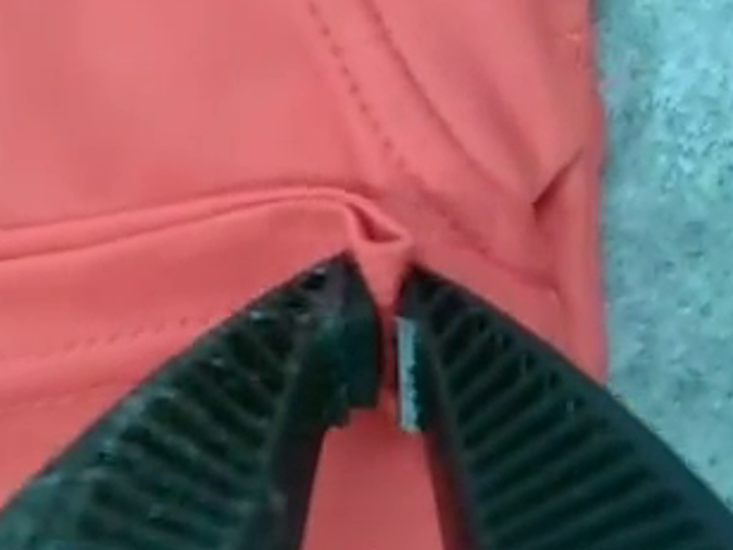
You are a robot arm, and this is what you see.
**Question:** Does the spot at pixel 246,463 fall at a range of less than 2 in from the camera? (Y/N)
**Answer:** N

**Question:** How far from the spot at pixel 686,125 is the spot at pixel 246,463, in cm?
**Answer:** 8.3 cm

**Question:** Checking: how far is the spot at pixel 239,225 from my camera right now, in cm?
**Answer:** 13.9 cm

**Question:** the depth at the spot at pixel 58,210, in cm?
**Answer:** 14.2 cm

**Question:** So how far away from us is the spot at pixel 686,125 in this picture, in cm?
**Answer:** 15.0 cm

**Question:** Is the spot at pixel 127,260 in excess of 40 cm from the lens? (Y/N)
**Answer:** N

